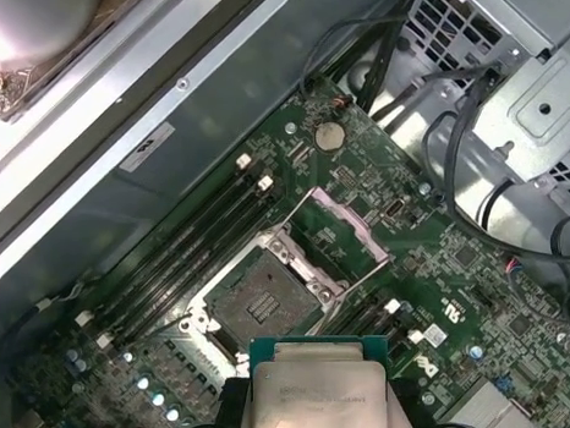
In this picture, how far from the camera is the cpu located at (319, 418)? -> 6.0 in
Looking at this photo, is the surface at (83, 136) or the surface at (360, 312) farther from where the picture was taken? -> the surface at (360, 312)
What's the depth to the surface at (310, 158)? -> 13.2 in
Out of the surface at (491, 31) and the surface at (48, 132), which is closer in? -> the surface at (491, 31)
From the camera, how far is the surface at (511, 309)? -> 12.7 in
